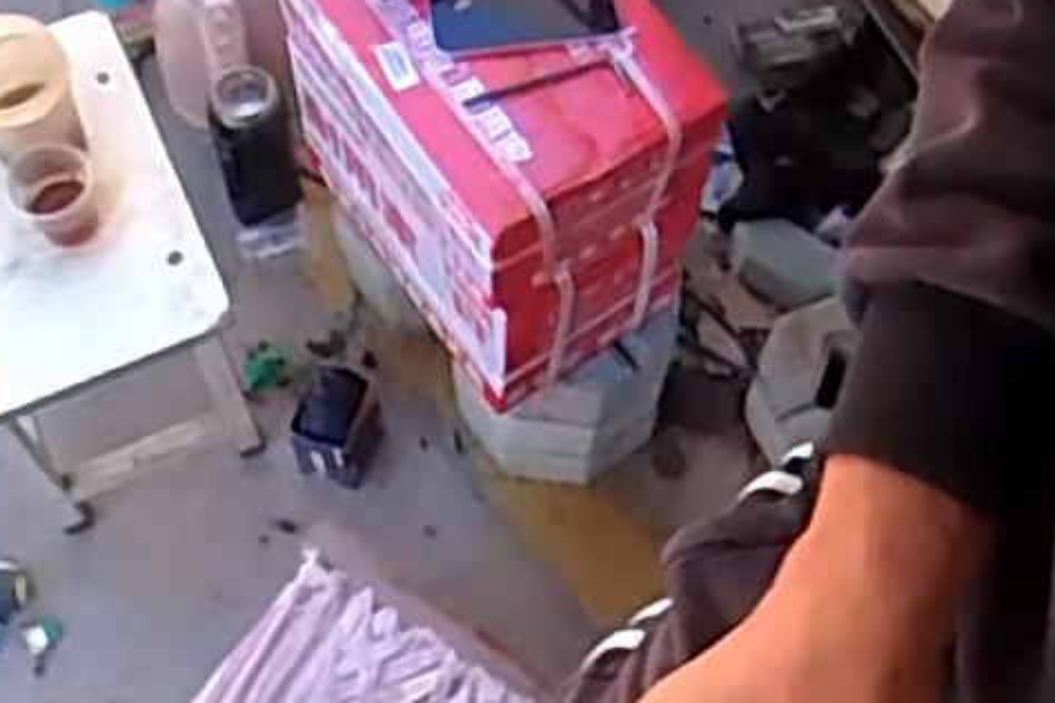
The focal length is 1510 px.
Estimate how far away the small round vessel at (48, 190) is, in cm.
118.5
